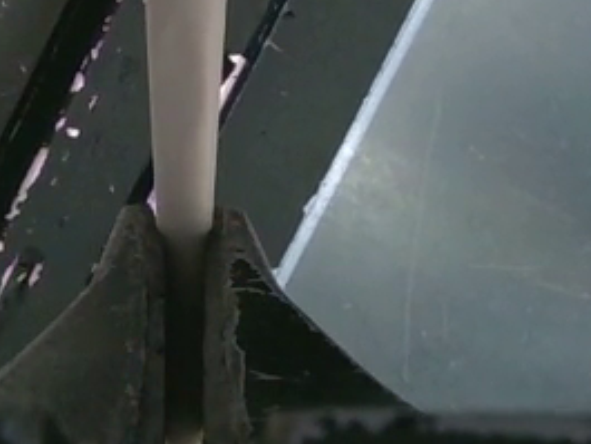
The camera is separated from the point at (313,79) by 0.366 meters.
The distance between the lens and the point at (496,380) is 0.519 meters.
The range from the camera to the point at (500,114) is 0.439 meters.
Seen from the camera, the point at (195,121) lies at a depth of 0.119 meters.
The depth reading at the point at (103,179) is 0.333 meters.
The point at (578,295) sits 0.533 meters from the camera.
